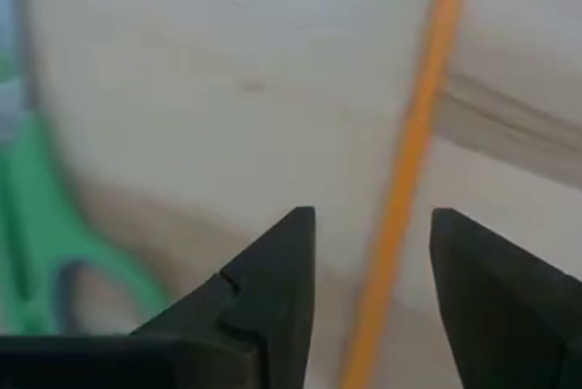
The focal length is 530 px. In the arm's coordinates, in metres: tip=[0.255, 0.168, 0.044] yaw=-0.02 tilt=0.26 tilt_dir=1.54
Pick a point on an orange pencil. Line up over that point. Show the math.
Orange pencil: at (408, 150)
Spot straight below the gripper: (354, 173)
Gap right in the image ~ 0.018 m
Gap up in the image ~ 0.007 m
Image right, in the arm's axes = (cos(yaw), sin(yaw)) = (cos(-0.02), sin(-0.02)) = (1.000, -0.020)
Image up, in the arm's axes = (-sin(yaw), cos(yaw)) = (0.020, 1.000)
Move = gap right * image right + gap up * image up = 0.018 * (1.000, -0.020) + 0.007 * (0.020, 1.000) = (0.018, 0.007) m
Target = tip + move = (0.255, 0.168) + (0.018, 0.007) = (0.273, 0.175) m
Length of the move = sqrt(0.018**2 + 0.007**2) = 0.019 m
Lined up already (within 0.02 m)? 0.019 < 0.02, so yes
